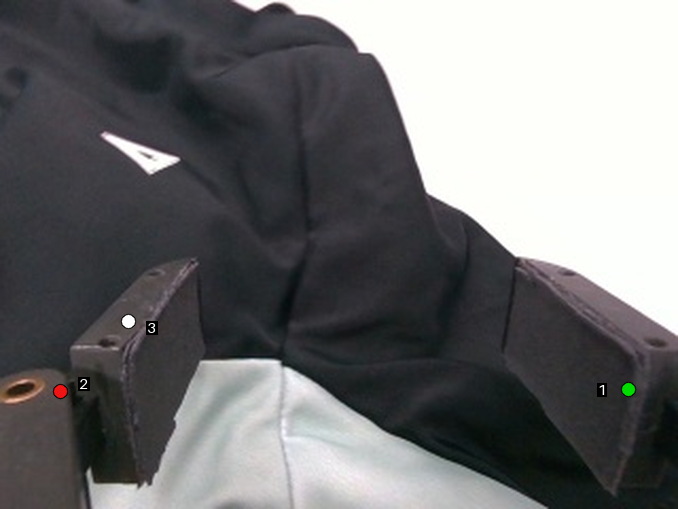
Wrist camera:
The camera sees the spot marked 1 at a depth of three inches.
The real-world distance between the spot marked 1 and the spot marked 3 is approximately three inches.
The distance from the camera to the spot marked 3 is three inches.
